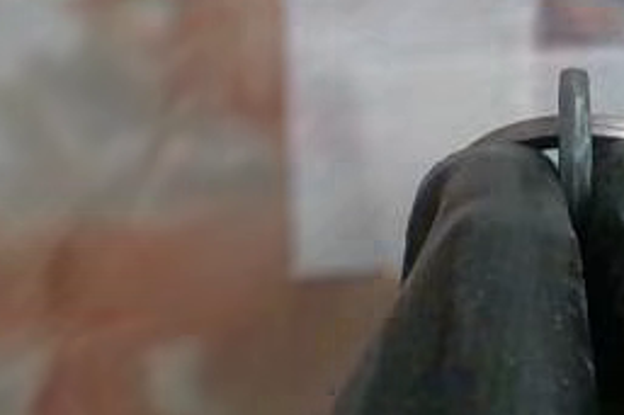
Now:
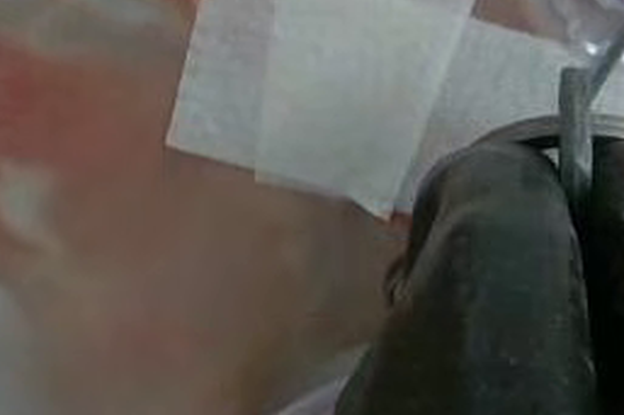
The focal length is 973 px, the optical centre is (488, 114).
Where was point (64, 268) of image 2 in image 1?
out of view
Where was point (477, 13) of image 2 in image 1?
[538, 45]
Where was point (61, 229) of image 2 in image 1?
[220, 398]
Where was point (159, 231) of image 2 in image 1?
[312, 366]
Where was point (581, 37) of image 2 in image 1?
out of view
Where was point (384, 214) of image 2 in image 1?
hidden
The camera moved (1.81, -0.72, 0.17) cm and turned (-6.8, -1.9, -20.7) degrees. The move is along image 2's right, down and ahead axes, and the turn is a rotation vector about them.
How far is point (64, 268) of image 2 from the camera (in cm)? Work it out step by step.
Same point in image 1: out of view, so can't triangulate
Estimated depth: about 13.4 cm
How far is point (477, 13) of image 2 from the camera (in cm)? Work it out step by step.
Same point in image 1: (538, 45)
Lens distortion: small
With the camera's turn undone = (538, 45) rotated by (6.8, 1.9, 20.7) degrees = (613, -42)
Disparity in x = 613 - 477 = 136 px
Pixels from centre = 613 - 488 = 125 px
Depth = (focal length * move right - pixels from centre * move ahead) / disparity = (973 * 1.81 - 125 * 0.17) / 136 = (1761.13 - 21.25) / 136 = 1739.88 / 136 = 12.8 cm
